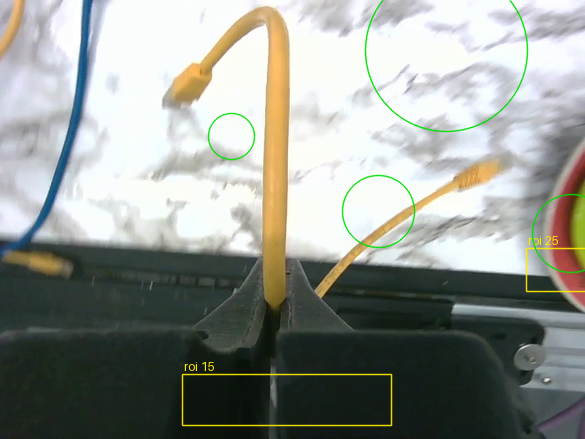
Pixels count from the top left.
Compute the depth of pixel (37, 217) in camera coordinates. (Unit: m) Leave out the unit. 0.321
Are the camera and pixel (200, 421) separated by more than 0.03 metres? yes
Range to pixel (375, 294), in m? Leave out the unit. 0.336
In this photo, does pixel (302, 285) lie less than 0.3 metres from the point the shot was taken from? yes
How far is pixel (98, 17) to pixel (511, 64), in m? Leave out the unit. 0.315
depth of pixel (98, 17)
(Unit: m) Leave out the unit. 0.268
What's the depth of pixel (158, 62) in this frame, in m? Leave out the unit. 0.277
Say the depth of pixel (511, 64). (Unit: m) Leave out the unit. 0.270
